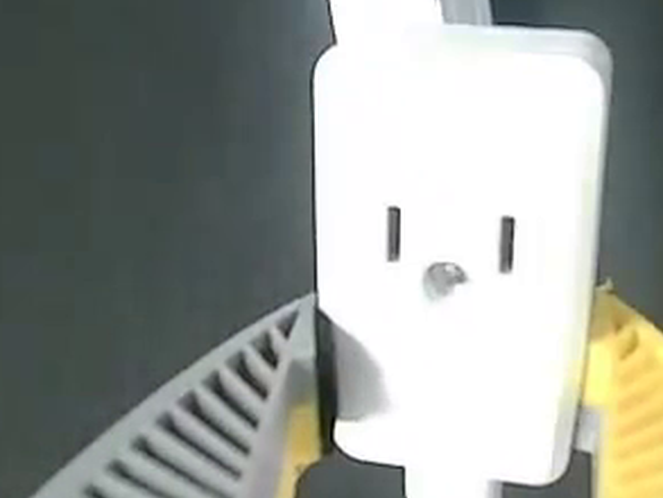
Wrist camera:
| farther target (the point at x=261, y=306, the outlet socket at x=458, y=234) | the point at x=261, y=306 |
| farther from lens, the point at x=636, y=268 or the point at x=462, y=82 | the point at x=636, y=268 |
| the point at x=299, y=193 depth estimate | 23 cm |
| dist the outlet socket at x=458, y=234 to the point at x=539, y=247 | 1 cm |
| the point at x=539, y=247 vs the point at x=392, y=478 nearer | the point at x=539, y=247 |
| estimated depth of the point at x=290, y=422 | 11 cm |
